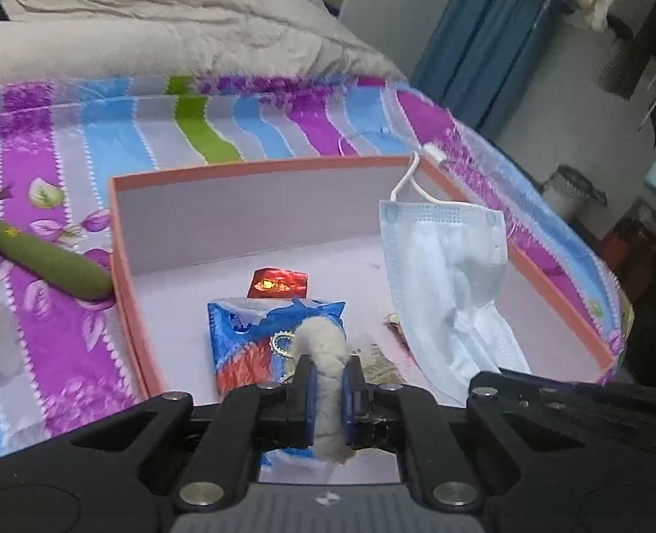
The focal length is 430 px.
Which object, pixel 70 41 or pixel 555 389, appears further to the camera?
pixel 70 41

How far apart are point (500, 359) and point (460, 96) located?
7.513ft

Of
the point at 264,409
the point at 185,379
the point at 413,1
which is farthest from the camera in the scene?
the point at 413,1

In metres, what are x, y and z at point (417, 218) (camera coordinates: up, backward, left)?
(0.026, -0.229, -0.048)

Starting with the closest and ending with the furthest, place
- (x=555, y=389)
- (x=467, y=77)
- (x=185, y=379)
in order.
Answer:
(x=555, y=389) → (x=185, y=379) → (x=467, y=77)

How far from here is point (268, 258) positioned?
45.6cm

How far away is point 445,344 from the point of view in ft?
0.710

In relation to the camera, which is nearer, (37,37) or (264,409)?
(264,409)

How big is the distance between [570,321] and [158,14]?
2.891 ft

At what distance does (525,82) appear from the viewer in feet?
6.634

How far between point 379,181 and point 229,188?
175 mm

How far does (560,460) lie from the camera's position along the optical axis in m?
0.061

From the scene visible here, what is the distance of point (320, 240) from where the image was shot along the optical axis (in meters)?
0.489

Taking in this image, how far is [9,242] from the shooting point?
1.102 ft

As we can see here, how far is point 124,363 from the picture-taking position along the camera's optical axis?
32.0cm

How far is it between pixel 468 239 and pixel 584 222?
7.173 feet

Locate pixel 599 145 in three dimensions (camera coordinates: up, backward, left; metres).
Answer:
(0.621, -1.821, -1.385)

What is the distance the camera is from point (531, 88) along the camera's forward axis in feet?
6.617

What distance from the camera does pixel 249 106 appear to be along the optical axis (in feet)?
2.117

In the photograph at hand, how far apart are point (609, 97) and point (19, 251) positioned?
7.620ft

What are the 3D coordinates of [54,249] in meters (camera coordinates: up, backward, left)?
(0.016, -0.348, 0.258)

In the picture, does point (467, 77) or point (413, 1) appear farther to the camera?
point (467, 77)

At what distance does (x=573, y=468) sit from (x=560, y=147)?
2380mm
